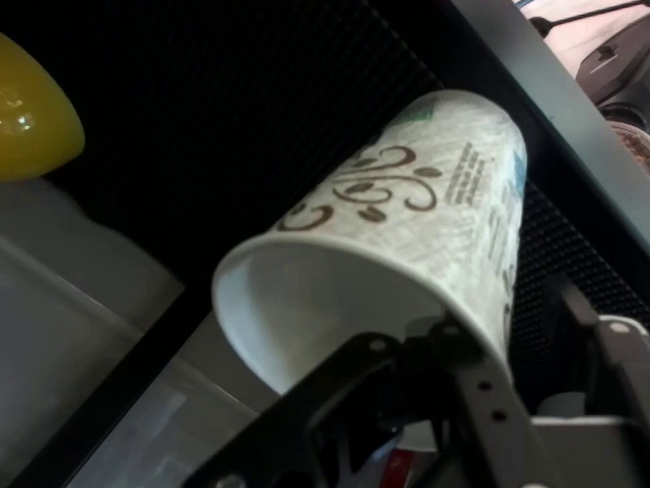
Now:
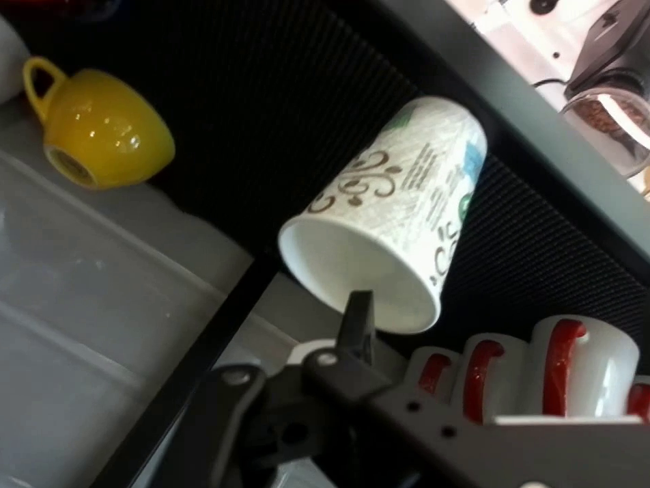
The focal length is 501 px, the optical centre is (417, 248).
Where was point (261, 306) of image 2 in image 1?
[189, 351]
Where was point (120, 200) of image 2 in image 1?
[6, 200]
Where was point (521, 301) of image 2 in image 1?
[529, 371]
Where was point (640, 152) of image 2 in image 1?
hidden
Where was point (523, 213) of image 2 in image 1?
[557, 263]
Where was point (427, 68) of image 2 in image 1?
[454, 45]
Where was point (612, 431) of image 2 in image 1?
on the gripper
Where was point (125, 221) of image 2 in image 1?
[10, 228]
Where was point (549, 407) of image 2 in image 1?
out of view
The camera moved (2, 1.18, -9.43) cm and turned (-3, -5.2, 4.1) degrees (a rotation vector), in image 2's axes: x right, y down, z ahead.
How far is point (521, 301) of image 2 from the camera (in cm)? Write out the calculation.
Match in image 1: (529, 371)
Lens distortion: small
With the camera's turn undone = (529, 371) rotated by (3, 5.2, -4.1) degrees = (584, 336)
Disparity in x = 584 - 521 = 63 px
Pixels from centre = 584 - 417 = 167 px
Depth = (focal length * move right - pixels from centre * move ahead) / disparity = (501 * 2 - 167 * (-9.43)) / 63 = (1002 - (-1574.81)) / 63 = 2576.81 / 63 = 40.9 cm
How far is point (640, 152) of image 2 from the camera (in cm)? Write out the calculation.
Match in image 1: hidden, so can't triangulate
Depth ≈ 66.5 cm
